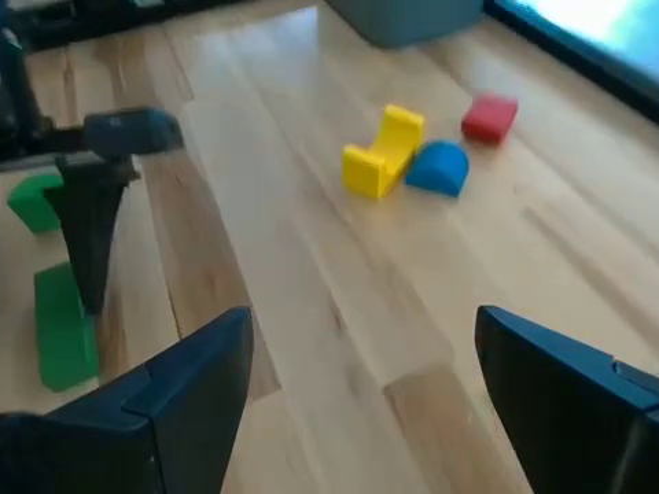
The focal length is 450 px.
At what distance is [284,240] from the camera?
282 millimetres

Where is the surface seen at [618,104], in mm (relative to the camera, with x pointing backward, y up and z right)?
(-350, 112, 227)

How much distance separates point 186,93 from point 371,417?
12.65 inches

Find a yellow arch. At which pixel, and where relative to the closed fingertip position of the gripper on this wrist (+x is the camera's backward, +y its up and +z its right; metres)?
[383,148], offset (-0.203, 0.087, 0.028)

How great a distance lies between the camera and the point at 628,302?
0.241 meters

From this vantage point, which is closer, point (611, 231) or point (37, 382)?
point (37, 382)

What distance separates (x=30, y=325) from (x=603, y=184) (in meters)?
0.367

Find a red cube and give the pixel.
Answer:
[490,115]

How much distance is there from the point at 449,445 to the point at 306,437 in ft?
0.213

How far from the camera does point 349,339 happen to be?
0.237 m

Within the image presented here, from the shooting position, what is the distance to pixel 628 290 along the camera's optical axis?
0.246 metres

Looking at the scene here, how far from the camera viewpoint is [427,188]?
301 millimetres

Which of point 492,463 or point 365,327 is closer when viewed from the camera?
point 492,463

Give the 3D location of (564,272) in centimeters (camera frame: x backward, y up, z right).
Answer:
(-25.6, -1.4, 13.5)

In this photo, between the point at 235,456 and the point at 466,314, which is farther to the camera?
the point at 466,314

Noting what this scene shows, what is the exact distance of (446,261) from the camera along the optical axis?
26.5 centimetres

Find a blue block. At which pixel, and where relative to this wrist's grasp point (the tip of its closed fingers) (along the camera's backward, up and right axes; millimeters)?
(438, 165), offset (-179, 71, 60)

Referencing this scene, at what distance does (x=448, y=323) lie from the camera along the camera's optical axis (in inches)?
9.44

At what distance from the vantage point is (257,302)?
254 mm

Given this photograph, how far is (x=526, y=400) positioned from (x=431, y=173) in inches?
8.79
